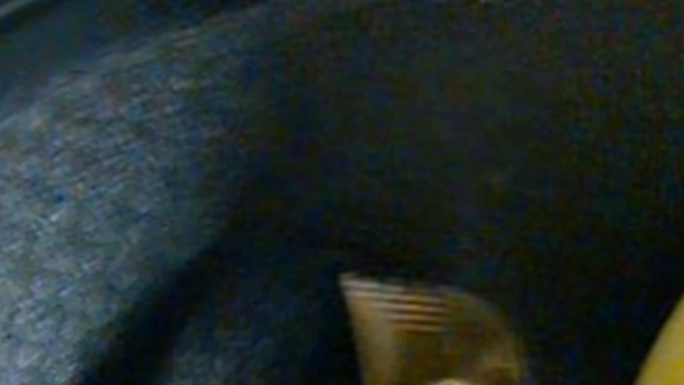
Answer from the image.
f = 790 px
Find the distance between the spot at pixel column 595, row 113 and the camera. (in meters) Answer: 0.087 meters.
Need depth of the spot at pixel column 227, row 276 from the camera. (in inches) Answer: 3.5 inches.
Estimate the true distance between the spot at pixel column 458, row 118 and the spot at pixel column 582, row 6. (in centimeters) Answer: 1.7 centimeters.
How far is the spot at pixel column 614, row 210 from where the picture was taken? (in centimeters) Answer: 8.9 centimeters.
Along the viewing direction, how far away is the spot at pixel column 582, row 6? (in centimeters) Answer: 8.3 centimeters.
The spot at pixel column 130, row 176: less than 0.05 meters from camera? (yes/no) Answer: No.
